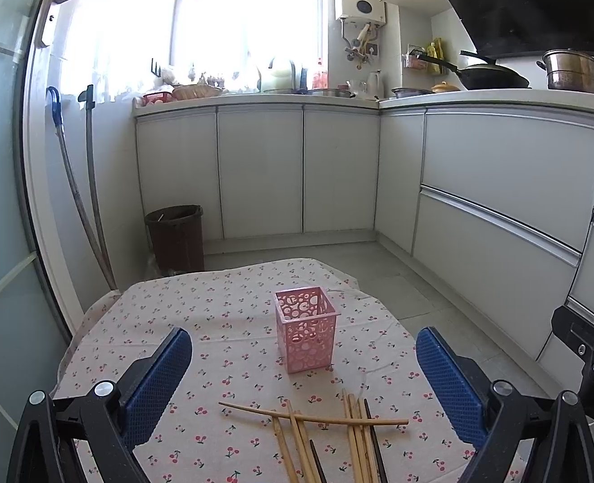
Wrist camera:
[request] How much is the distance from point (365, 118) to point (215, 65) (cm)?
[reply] roughly 110.5 cm
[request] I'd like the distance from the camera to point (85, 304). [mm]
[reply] roughly 600 mm
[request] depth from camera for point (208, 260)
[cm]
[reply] roughly 133.1 cm
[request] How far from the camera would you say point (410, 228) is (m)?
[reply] roughly 1.154 m
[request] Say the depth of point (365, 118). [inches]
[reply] roughly 50.1 in
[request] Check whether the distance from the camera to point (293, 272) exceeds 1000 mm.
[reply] no
